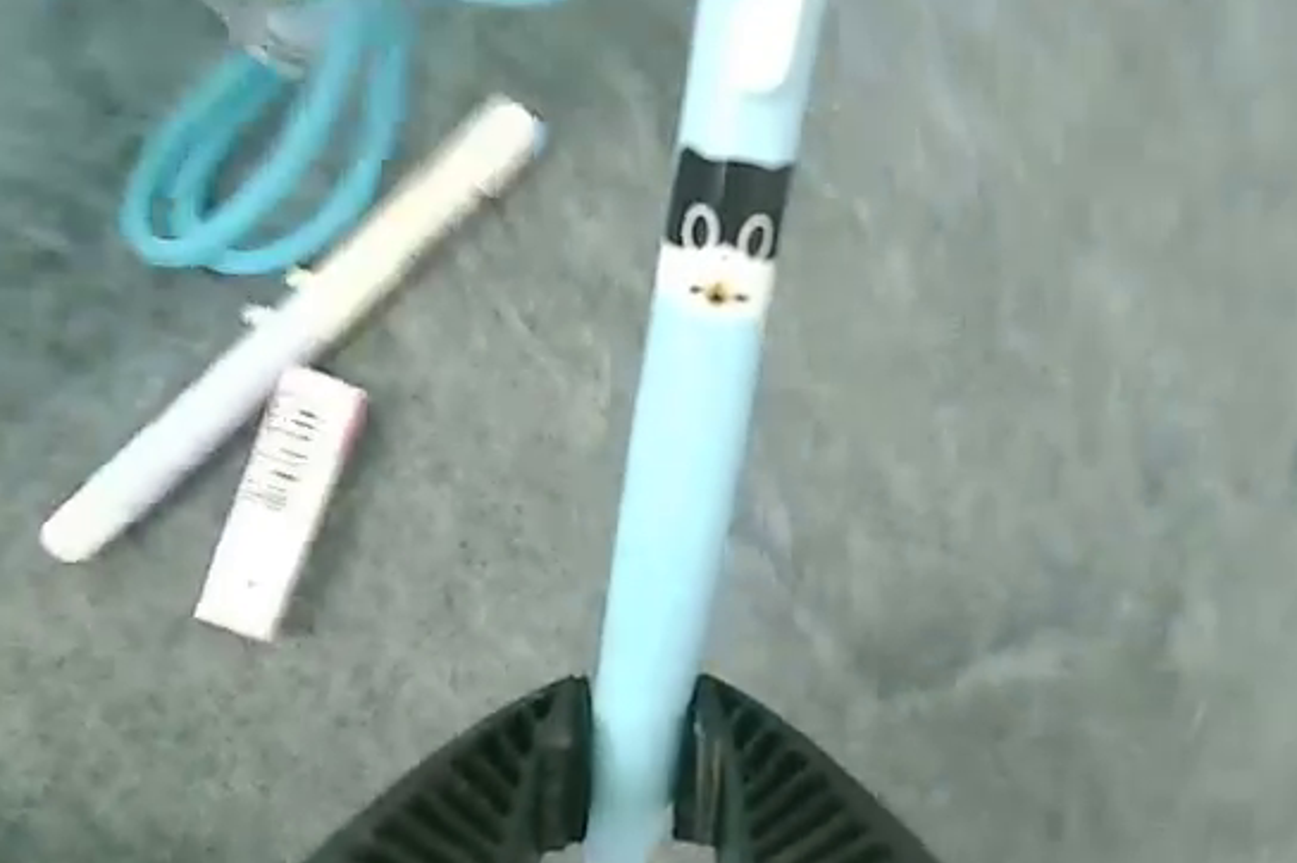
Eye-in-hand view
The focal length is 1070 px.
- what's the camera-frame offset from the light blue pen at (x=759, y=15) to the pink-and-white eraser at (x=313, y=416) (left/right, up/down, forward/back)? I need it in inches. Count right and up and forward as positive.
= -3.5, -0.8, +5.4
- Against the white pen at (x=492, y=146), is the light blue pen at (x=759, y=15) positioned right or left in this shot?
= right
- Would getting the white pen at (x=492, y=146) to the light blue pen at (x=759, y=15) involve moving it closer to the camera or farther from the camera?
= closer
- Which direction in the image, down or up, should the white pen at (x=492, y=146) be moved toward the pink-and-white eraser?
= down
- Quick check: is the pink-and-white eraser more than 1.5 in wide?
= No
